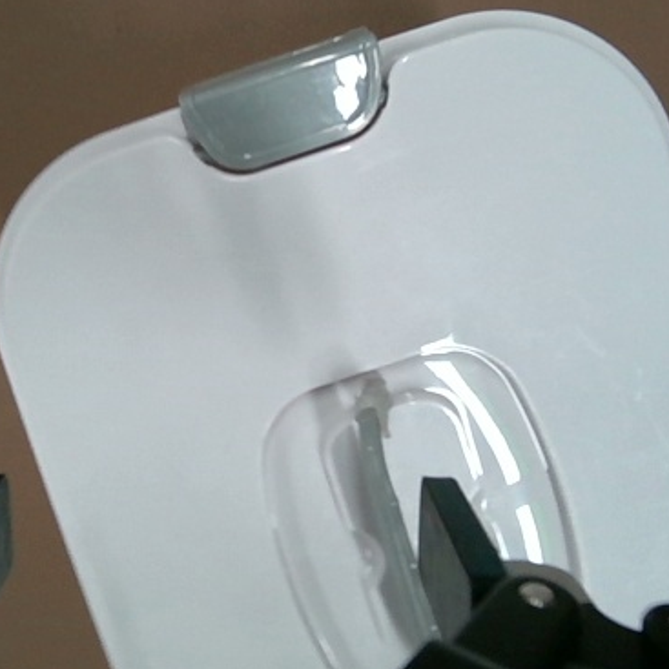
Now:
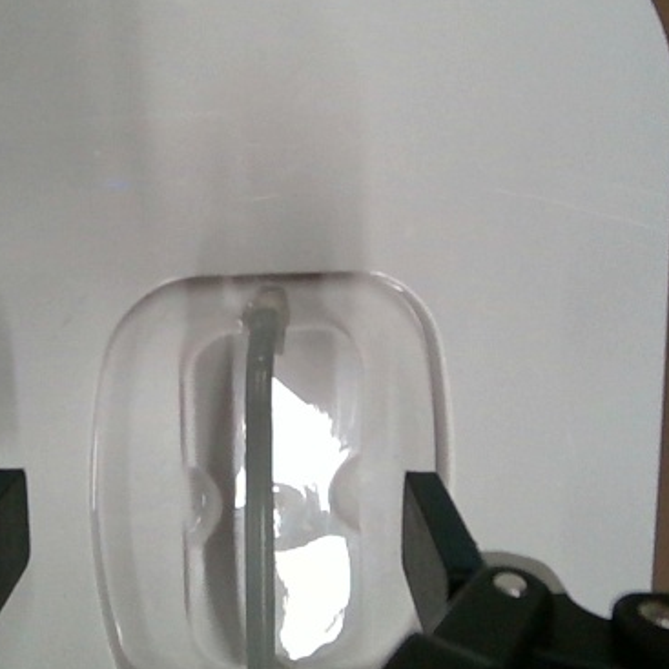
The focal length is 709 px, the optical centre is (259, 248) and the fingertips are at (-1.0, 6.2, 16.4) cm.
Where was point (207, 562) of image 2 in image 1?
[384, 599]
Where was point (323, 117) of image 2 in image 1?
[373, 242]
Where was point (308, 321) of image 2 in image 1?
[410, 398]
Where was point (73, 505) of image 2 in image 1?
[271, 577]
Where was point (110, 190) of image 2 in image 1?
[232, 344]
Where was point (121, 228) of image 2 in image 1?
[248, 369]
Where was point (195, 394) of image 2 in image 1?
[338, 475]
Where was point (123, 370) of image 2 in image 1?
[279, 470]
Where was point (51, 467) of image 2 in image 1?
[245, 552]
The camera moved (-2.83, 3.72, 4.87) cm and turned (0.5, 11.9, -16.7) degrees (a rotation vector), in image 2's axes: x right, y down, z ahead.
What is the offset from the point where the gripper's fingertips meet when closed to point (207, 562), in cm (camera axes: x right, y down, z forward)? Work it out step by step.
Match in image 1: (384, 599)
Lens distortion: small
With the camera's turn undone = (384, 599) rotated by (-0.5, -11.9, 16.7) degrees = (131, 607)
Disparity in x = 131 - 207 = -76 px
Pixels from centre = 131 - 259 = -128 px
Depth = (focal length * move right - pixels from centre * move ahead) / disparity = (709 * (-2.83) - (-128) * 4.87) / (-76) = (-2006.47 - (-623.36)) / (-76) = -1383.11 / (-76) = 18.2 cm
Right of the camera = (x - centre x) * depth / focal length = (207 - 259) * 18.2 / 709 = -1.3 cm
Down from the camera = (y - centre y) * depth / focal length = (562 - 248) * 18.2 / 709 = 8.1 cm
From the fingertips = (right, down, depth) - fingertips = (-1.3, 8.1, 18.2) - (-1.0, 6.2, 16.4) = (-0.3, 1.9, 1.8) cm
Between the fingers? no
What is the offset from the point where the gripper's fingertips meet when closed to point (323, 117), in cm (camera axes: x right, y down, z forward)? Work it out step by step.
Match in image 1: (373, 242)
Lens distortion: small
With the camera's turn undone = (373, 242) rotated by (-0.5, -11.9, 16.7) degrees = (223, 260)
Disparity in y = 260 - 117 = 143 px
Pixels from centre = 260 - 248 = 12 px
Depth = (focal length * move down - pixels from centre * move ahead) / disparity = (709 * 3.72 - 12 * 4.87) / 143 = (2637.48 - 58.44) / 143 = 2579.04 / 143 = 18.0 cm
Right of the camera = (x - centre x) * depth / focal length = (323 - 259) * 18.0 / 709 = 1.6 cm
Down from the camera = (y - centre y) * depth / focal length = (117 - 248) * 18.0 / 709 = -3.3 cm
From the fingertips = (right, down, depth) - fingertips = (1.6, -3.3, 18.0) - (-1.0, 6.2, 16.4) = (2.6, -9.5, 1.6) cm
Between the fingers? no
